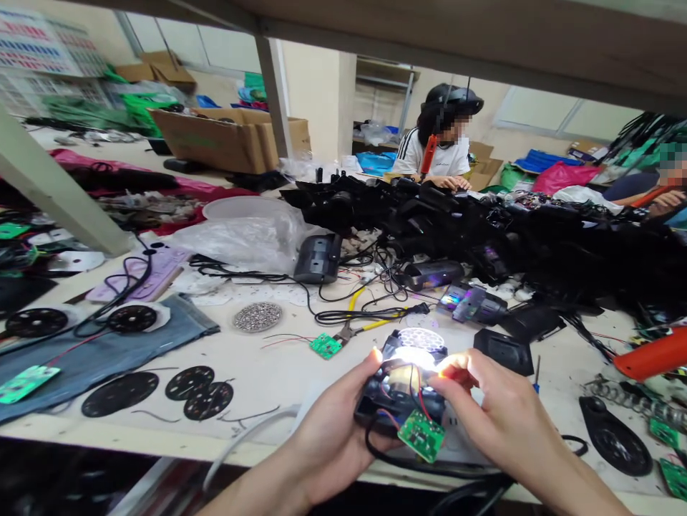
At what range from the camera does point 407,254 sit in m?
0.510

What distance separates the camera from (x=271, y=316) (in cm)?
40.4

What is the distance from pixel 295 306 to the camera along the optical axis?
429mm

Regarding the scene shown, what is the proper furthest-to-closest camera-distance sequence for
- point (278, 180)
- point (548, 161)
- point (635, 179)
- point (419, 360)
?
point (548, 161) > point (635, 179) > point (278, 180) > point (419, 360)

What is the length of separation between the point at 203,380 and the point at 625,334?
75.3 centimetres

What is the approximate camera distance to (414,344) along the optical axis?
0.264m

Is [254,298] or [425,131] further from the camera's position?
[425,131]

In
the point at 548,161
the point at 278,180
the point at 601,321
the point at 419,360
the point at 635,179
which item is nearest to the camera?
the point at 419,360

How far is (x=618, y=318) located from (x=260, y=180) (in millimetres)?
1159

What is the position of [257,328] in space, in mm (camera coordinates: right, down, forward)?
(-124, 142, 389)

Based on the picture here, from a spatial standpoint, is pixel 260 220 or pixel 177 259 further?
pixel 177 259

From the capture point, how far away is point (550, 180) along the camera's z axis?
5.704 feet

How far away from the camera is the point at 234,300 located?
0.442 meters

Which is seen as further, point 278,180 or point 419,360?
point 278,180

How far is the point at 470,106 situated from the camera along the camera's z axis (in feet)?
2.595

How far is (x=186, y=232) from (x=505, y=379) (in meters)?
0.430

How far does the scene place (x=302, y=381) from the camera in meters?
0.321

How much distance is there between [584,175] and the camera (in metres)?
1.668

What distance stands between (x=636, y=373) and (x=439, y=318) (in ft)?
0.864

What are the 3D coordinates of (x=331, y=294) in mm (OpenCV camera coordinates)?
(-18, 91, 450)

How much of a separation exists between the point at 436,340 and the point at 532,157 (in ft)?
10.073

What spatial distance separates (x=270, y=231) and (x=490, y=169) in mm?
3166

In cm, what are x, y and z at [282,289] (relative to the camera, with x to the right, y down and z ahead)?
(-10.6, 7.8, 46.1)
